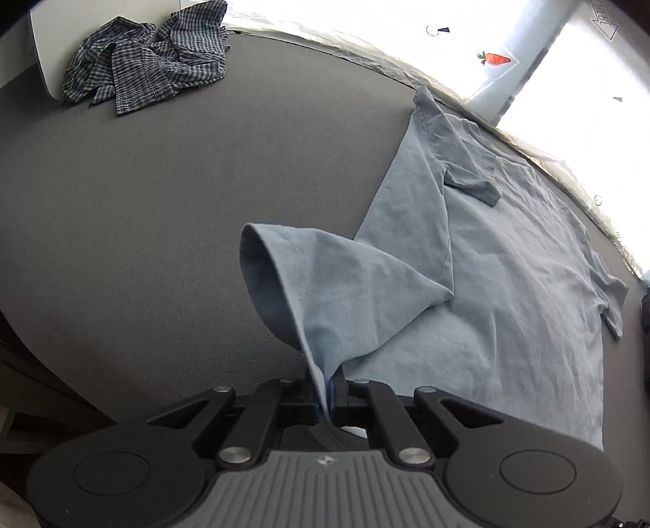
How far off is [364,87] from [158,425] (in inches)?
23.73

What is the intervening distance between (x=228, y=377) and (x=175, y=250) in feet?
0.402

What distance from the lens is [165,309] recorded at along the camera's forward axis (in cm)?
22.0

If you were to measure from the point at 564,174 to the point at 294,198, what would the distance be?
0.688m

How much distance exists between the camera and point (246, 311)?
23.7 cm

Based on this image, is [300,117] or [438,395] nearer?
[438,395]

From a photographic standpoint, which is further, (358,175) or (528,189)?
(528,189)

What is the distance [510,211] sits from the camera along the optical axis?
0.397 m

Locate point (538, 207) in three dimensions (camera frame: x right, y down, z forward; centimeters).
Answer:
(39.9, -16.5, 44.2)

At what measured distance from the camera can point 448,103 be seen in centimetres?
53.2

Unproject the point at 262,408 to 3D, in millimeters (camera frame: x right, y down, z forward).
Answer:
(-18, 33, 82)

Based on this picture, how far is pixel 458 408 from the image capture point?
0.277ft

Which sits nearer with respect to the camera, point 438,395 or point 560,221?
point 438,395

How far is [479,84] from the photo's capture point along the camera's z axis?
47.7cm

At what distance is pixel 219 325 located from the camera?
226mm

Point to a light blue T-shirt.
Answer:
[508, 264]

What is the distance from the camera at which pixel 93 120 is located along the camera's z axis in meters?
0.297

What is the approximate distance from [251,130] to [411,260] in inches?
10.12
